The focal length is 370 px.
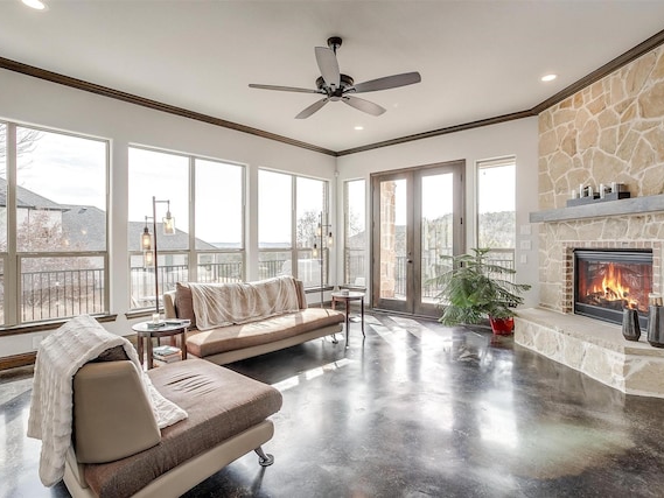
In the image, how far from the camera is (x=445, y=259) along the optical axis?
5.98 meters

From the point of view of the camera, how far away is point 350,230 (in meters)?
7.39

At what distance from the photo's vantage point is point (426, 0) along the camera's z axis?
2770 mm

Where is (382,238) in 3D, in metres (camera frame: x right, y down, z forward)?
(0.92, -0.19, 6.90)

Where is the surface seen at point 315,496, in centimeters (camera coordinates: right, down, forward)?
(-9, 129, 193)

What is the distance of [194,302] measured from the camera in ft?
13.0

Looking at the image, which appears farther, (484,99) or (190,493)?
(484,99)

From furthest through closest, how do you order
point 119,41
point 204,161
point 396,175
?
point 396,175 > point 204,161 > point 119,41

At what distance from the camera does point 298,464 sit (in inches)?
86.8

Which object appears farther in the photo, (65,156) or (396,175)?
(396,175)

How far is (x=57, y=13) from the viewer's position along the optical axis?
2854 millimetres

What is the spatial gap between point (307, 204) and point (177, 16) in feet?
14.4

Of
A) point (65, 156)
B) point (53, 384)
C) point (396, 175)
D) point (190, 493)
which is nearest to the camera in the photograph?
point (53, 384)

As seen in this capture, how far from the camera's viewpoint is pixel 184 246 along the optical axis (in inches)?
206

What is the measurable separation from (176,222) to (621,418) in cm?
518

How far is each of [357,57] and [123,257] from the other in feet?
11.6

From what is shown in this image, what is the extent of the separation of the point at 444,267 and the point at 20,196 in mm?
5689

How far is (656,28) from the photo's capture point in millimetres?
3275

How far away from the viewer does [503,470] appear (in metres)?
2.17

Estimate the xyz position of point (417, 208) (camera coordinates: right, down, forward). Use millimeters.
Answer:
(1463, -704, 6433)

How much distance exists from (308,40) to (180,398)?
3017 mm

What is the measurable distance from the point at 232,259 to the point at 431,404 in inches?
150

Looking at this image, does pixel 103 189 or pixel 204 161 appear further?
pixel 204 161
